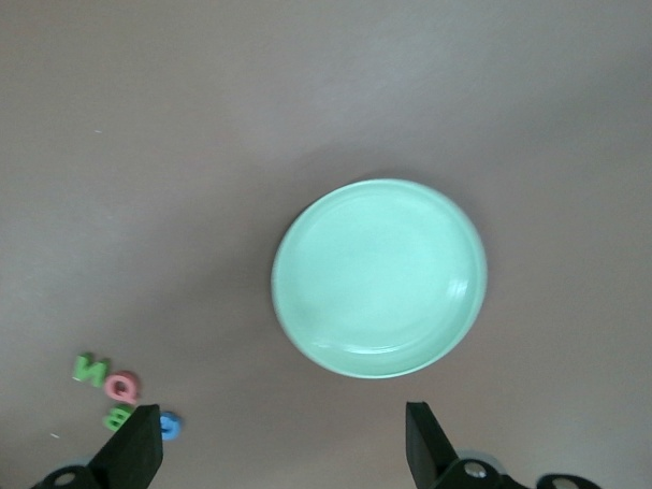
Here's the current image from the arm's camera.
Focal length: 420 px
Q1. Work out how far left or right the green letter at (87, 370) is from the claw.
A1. The lateral move that lines the hand up with the green letter at (87, 370) is 231 mm to the left.

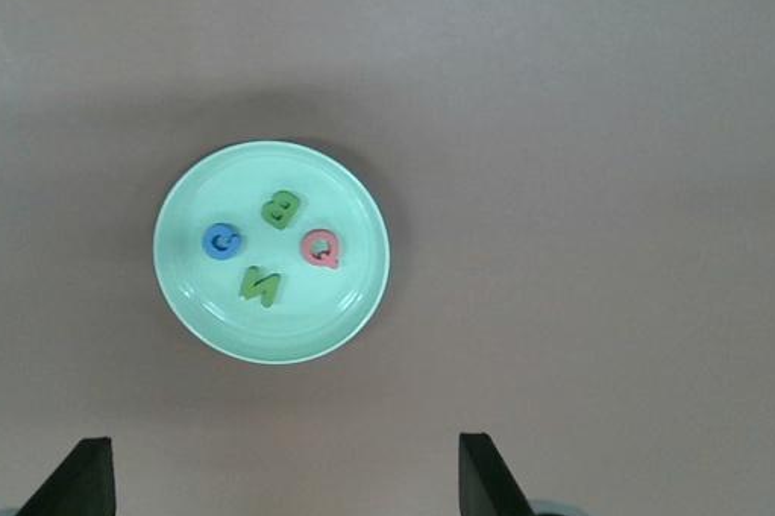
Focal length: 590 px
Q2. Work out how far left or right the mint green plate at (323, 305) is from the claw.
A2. The lateral move that lines the hand up with the mint green plate at (323, 305) is 13 mm to the right.

